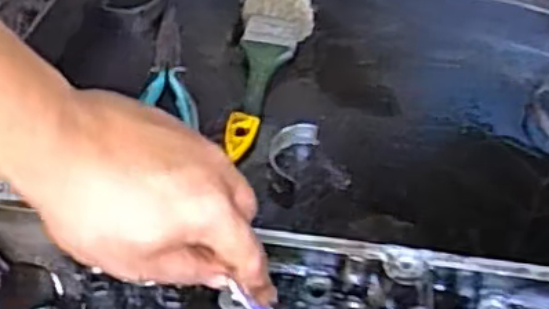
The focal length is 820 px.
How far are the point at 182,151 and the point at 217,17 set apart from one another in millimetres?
426

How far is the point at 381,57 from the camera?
0.752 meters

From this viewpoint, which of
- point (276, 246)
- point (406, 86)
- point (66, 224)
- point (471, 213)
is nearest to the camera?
point (66, 224)

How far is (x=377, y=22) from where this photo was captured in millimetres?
780

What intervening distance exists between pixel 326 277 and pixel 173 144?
0.497 feet

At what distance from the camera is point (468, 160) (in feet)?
2.229

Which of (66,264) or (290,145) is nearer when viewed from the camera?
(66,264)

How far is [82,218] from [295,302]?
0.165 meters

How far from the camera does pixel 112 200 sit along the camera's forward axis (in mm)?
367

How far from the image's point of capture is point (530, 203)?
0.652 metres

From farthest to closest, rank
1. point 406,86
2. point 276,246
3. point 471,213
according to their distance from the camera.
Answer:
point 406,86, point 471,213, point 276,246

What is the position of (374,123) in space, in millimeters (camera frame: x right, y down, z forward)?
(86, -27, 703)

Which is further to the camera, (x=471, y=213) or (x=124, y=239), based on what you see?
(x=471, y=213)

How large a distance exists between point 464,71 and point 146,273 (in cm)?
44.2

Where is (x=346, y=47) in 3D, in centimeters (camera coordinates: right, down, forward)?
(6.8, -10.0, 76.4)

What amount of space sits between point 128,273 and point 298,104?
1.128 feet

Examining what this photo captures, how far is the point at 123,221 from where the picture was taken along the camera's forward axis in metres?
0.371

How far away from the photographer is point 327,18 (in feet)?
2.598

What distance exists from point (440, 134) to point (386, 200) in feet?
0.291

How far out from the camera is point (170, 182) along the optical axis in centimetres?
37.8

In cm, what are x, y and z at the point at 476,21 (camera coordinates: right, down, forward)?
(18.5, -12.2, 75.0)

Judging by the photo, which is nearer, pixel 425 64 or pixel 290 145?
pixel 290 145

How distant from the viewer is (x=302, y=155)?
2.218 ft
